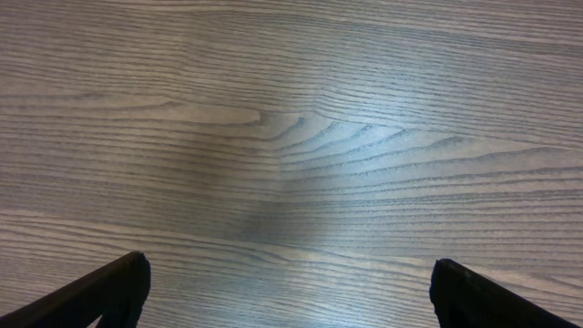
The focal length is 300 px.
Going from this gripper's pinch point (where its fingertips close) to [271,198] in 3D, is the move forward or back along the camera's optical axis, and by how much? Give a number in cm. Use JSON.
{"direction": "forward", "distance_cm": 18.0}

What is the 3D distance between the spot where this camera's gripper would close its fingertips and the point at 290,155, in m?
0.18

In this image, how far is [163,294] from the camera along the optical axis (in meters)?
0.28

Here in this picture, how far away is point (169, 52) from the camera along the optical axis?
267 mm

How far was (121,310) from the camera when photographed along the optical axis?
0.08 metres

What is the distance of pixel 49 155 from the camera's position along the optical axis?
27.5 centimetres

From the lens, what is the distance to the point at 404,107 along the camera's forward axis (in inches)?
10.54

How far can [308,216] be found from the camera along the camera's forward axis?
27.5cm

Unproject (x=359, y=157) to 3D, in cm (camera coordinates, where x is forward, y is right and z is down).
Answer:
(27.1, 6.1, -0.7)

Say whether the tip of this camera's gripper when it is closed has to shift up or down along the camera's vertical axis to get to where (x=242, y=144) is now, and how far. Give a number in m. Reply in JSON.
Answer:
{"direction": "up", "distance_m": 0.052}

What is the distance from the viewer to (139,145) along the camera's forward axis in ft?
0.90

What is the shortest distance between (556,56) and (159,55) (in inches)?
14.07

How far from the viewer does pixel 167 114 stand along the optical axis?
0.27 m

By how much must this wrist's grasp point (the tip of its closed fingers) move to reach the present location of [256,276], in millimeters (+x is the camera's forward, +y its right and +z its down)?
(184, -33, 72)

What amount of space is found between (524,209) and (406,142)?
127 millimetres

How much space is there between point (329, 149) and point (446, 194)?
0.12 m

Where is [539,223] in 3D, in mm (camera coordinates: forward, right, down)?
(273, 231, 55)

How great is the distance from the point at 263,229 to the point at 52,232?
20.3cm

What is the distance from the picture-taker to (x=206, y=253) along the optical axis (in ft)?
0.92

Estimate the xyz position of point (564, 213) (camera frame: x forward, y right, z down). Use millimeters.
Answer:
(272, 253, 45)

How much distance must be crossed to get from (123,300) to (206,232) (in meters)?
0.20

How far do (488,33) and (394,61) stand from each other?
88 mm
